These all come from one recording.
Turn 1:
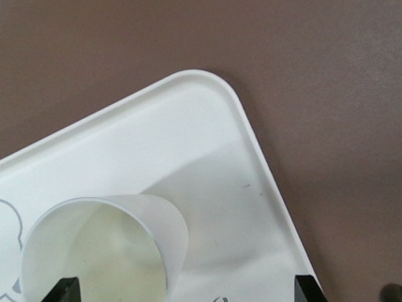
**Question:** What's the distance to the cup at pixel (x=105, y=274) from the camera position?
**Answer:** Roughly 0.232 m.

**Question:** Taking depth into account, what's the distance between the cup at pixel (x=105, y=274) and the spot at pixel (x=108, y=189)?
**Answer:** Roughly 0.057 m.

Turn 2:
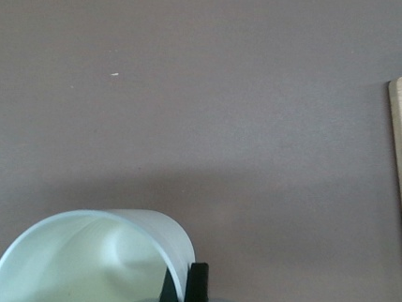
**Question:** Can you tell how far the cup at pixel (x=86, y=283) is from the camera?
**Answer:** Roughly 0.196 m.

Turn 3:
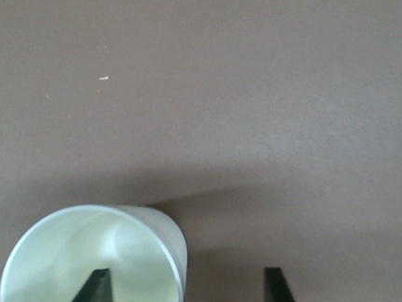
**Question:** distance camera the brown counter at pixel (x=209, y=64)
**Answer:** Roughly 0.225 m.

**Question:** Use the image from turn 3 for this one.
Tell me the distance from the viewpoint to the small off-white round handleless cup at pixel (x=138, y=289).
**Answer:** Roughly 0.210 m.

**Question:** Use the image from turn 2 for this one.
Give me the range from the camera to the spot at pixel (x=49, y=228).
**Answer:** Roughly 0.156 m.

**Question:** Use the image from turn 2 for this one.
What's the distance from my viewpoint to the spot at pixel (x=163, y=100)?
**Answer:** Roughly 0.307 m.

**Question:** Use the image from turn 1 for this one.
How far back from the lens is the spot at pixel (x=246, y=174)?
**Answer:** Roughly 0.238 m.

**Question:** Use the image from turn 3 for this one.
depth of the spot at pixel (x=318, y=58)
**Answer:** Roughly 0.217 m.

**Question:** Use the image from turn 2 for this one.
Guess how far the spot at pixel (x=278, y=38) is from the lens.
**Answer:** Roughly 0.300 m.

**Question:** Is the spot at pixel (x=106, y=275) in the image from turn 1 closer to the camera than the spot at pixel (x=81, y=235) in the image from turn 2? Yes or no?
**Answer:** No.

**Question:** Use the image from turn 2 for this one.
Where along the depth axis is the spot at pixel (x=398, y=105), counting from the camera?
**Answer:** Roughly 0.276 m.

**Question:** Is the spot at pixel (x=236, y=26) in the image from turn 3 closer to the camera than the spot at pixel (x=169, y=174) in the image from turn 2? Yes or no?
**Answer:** Yes.

